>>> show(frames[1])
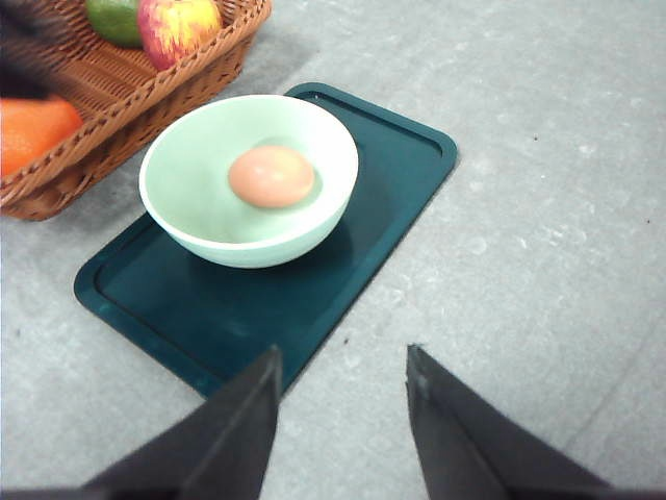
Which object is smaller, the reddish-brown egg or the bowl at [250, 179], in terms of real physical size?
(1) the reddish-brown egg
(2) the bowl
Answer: 1
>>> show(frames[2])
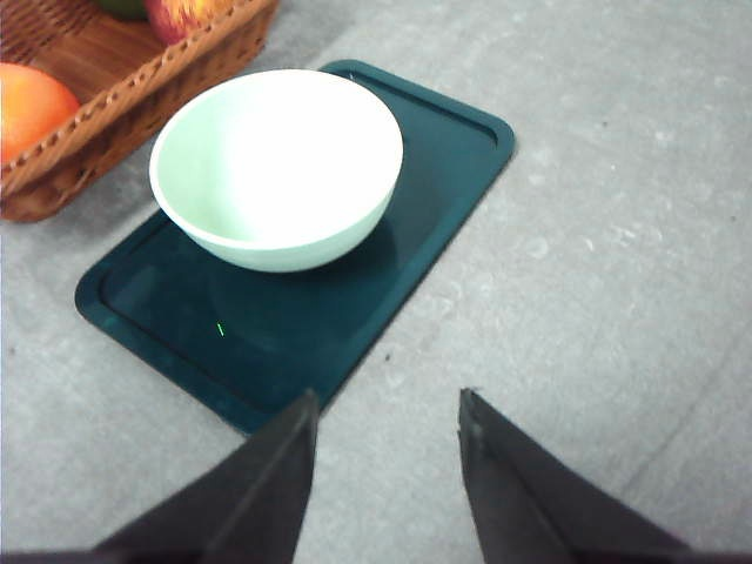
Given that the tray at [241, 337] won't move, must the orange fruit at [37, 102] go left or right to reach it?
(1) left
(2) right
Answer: 2
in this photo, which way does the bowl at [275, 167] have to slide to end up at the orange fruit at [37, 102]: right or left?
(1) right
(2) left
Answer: 2
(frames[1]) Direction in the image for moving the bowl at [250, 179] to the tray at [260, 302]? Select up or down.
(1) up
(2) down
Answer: 2
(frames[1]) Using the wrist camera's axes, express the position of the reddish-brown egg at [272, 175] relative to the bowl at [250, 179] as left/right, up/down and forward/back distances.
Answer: Right by 1.5cm; up by 0.3cm; back by 0.2cm
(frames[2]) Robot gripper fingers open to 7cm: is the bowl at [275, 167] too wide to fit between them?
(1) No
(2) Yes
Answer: 2
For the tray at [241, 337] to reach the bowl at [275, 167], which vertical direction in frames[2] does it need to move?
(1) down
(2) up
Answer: 2
